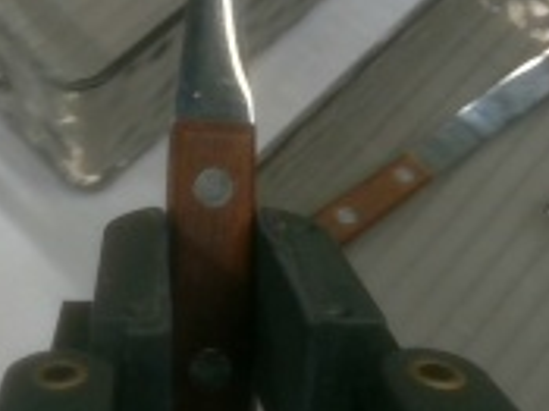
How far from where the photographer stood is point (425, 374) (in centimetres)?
7.3

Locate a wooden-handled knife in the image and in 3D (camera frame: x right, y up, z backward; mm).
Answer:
(462, 145), at (69, 22, -273)

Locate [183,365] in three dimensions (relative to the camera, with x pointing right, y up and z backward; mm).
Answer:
(-12, -20, -85)

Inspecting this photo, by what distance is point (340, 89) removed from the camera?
27.1 cm

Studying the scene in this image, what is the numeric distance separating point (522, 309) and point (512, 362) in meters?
0.020

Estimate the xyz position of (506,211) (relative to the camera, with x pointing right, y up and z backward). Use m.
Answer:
(0.082, -0.002, -0.267)

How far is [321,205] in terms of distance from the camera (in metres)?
0.251

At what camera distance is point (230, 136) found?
0.086 m

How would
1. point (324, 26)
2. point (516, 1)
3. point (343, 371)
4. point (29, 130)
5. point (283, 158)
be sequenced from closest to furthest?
point (343, 371) → point (29, 130) → point (283, 158) → point (324, 26) → point (516, 1)

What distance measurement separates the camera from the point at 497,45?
0.293m

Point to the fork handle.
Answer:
[208, 230]

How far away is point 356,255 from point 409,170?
0.129ft

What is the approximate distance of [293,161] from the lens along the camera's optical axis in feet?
0.837

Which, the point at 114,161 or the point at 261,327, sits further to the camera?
the point at 114,161

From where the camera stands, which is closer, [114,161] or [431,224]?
[114,161]

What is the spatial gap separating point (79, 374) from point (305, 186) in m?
0.190

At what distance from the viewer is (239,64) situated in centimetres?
9.2

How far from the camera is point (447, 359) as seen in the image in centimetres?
7.4
